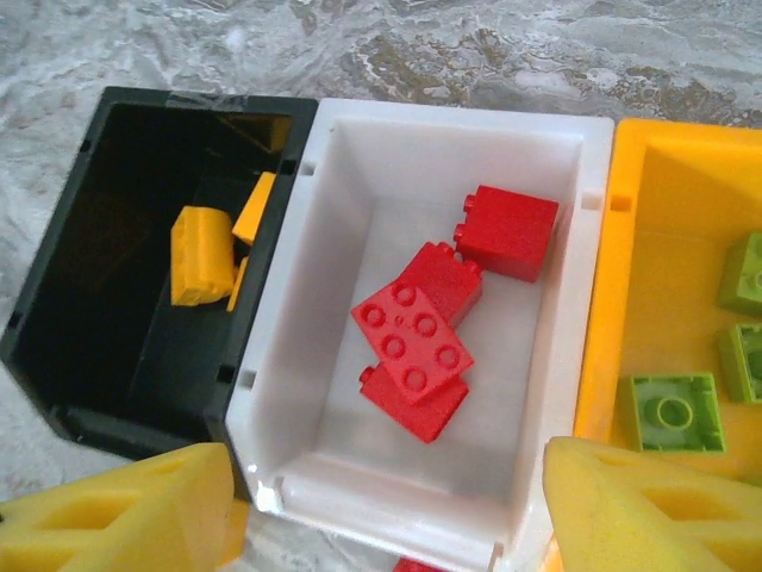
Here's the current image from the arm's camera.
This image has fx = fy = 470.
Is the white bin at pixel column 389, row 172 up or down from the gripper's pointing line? up
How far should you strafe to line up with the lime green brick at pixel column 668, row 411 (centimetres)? right by 11.8 cm
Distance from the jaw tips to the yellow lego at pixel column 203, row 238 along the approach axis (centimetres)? 17.0 cm
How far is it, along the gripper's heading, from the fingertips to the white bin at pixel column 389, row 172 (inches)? 6.5 in
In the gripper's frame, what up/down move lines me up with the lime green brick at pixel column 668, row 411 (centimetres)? down by 5.7 cm
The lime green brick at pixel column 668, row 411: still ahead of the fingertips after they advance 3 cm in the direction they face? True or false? true
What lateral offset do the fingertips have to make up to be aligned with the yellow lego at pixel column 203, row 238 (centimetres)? left by 9.8 cm
